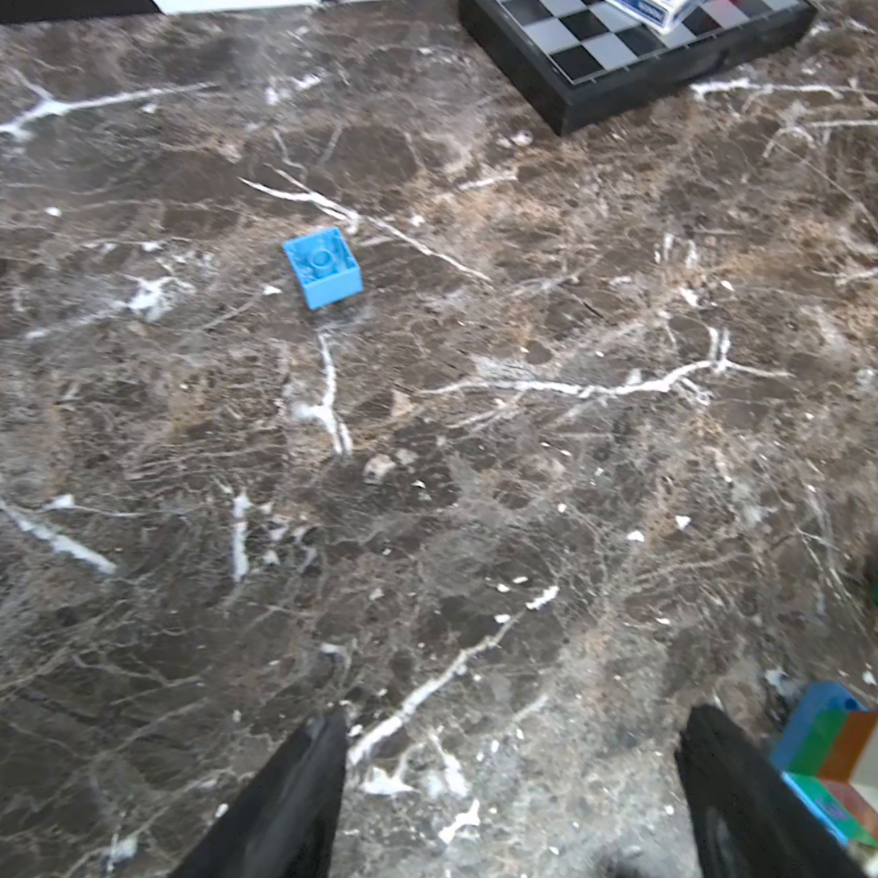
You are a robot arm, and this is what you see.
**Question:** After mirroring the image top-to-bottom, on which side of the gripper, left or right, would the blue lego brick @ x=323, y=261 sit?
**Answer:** Left

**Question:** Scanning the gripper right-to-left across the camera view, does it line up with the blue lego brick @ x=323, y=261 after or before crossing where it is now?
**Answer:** After

